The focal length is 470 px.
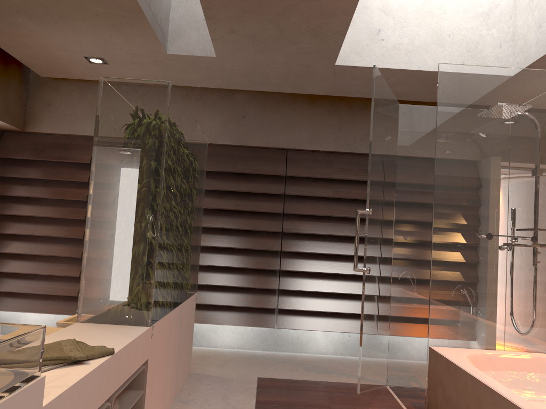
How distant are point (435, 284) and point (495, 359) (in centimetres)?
51

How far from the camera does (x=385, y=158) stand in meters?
3.33

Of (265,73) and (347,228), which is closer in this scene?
(265,73)

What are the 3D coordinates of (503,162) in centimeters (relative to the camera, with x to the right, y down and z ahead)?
(139, -26, 285)

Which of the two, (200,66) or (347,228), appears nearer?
(200,66)

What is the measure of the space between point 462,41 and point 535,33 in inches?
20.8

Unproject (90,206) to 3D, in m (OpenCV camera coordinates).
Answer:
(-0.88, 0.01, 2.29)

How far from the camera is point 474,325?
2774 millimetres

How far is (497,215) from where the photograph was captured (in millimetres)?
2823

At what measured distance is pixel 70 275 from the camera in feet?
15.3

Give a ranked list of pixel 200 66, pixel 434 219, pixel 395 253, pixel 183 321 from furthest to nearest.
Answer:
pixel 200 66 → pixel 395 253 → pixel 183 321 → pixel 434 219

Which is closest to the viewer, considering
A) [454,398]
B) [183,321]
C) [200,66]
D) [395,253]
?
[454,398]

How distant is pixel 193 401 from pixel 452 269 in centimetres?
181

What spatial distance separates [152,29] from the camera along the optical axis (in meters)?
3.38

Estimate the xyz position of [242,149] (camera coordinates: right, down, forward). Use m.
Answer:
(-0.31, -0.57, 4.90)

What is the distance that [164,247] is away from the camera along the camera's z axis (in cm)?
244

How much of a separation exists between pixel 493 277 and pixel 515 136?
859 millimetres

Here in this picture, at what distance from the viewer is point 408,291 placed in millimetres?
3663

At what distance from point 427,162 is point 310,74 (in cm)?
124

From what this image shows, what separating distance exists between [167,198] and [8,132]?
3.39 metres

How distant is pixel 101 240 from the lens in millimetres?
2276

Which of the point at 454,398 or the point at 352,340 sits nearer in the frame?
the point at 454,398

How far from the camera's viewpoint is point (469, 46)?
384 centimetres
